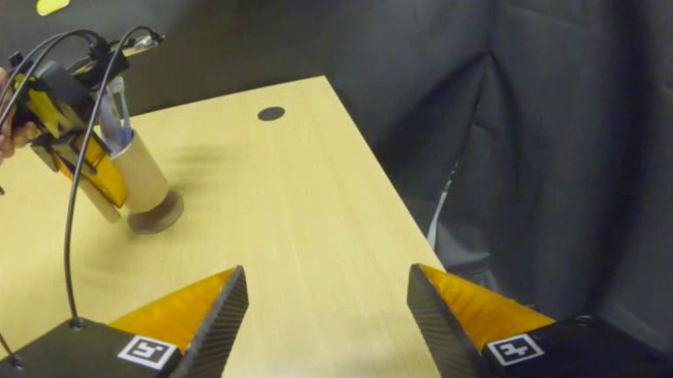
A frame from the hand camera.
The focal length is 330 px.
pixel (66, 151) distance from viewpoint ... 255 millimetres.
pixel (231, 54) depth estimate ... 642 millimetres.
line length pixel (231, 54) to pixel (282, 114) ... 211 millimetres.
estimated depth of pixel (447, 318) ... 104 millimetres.
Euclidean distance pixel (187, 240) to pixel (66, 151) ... 201 millimetres.
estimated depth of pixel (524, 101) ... 597 millimetres.
